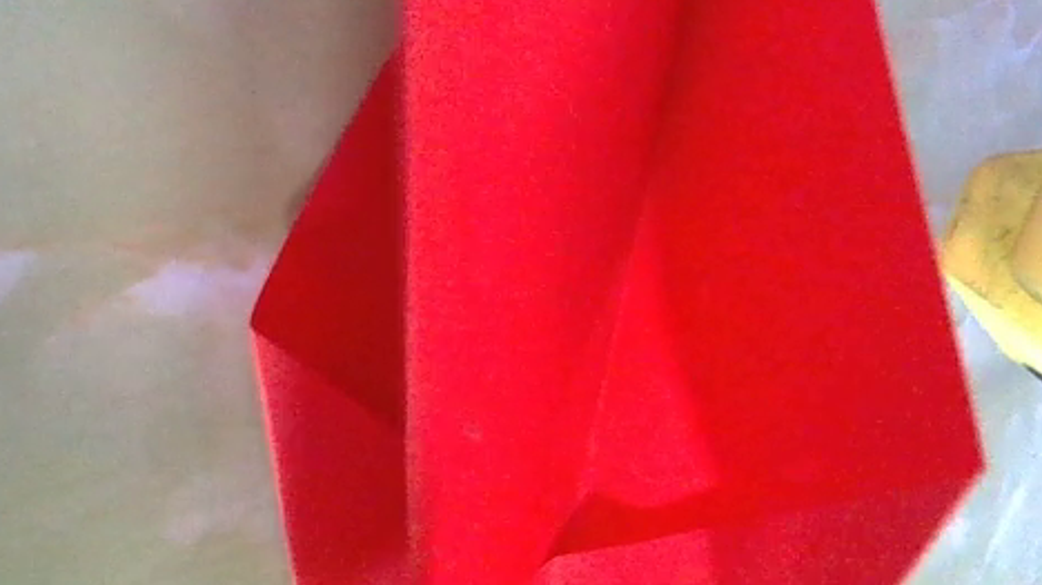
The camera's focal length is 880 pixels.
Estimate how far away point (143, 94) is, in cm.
7.4
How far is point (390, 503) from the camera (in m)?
0.095
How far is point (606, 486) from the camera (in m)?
0.113
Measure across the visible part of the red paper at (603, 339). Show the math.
Physical span ~ 7.2 cm
Opposite edges: (257, 339), (951, 339)
Span in pixels = 951 - 257 = 694 px
